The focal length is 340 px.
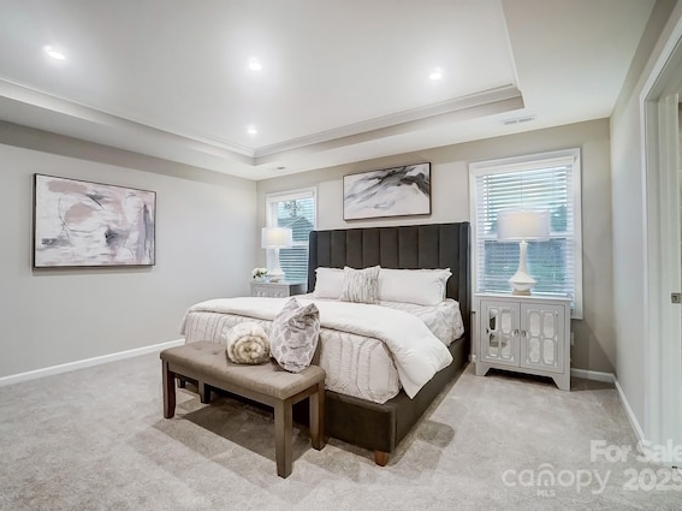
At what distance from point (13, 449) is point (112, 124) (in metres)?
2.81

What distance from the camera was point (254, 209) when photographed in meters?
5.75

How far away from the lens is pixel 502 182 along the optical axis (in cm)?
380

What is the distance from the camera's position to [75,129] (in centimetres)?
335

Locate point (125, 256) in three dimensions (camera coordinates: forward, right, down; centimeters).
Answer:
(398, -255, 1)

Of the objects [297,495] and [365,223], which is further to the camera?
[365,223]

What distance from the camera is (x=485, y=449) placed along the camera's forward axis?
2142 mm

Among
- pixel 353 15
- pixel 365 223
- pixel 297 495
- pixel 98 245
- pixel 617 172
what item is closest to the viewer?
pixel 297 495

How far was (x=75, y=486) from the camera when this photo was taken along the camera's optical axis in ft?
5.79

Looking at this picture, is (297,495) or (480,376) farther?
(480,376)

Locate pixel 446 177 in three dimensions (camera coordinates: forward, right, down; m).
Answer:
(4.08, 1.23, -0.92)

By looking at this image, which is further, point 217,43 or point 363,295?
point 363,295

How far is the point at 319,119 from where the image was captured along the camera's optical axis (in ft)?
12.1

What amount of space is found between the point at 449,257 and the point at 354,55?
2.30 metres

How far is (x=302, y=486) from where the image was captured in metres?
1.78

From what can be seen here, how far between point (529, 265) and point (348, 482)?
2888 mm

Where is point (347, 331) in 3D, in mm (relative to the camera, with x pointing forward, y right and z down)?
(2221, 35, 489)

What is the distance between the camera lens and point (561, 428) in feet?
7.85

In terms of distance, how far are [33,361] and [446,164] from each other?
4839mm

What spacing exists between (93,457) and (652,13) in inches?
158

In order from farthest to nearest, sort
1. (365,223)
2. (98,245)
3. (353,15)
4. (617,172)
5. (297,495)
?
(365,223), (98,245), (617,172), (353,15), (297,495)

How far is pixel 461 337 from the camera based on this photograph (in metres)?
3.66

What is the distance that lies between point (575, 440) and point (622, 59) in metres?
2.50
